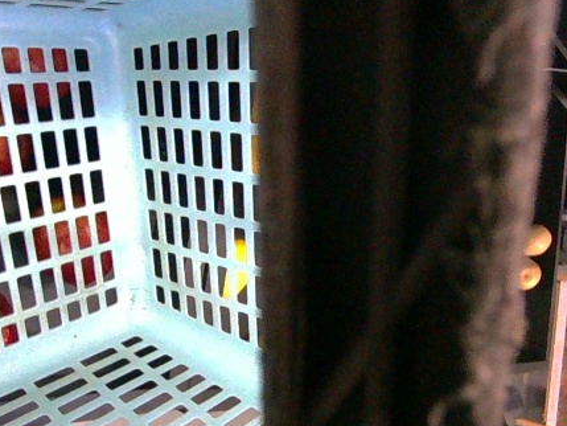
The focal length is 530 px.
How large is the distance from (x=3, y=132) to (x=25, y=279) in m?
0.086

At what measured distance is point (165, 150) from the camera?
35.6cm

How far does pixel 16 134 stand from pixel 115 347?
0.145 m

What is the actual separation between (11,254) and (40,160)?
5.6 cm

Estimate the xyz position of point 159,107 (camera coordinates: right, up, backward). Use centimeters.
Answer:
(-8.2, 6.9, -35.6)

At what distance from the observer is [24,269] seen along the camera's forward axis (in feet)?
1.015

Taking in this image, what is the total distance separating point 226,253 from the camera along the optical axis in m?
0.309

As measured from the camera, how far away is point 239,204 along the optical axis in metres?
0.291

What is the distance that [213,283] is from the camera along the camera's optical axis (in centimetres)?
32.3

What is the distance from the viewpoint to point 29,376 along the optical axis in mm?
311

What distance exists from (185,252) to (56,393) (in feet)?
0.364

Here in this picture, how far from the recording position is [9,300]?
0.307 meters

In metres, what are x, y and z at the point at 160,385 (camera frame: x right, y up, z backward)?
(-0.072, -0.101, -0.305)

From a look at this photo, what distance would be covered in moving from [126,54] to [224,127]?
0.287 ft

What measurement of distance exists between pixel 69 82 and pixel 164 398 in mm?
189

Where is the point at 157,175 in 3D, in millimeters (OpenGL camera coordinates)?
(-79, 24, -337)

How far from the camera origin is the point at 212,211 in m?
0.307

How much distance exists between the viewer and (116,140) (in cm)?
33.6
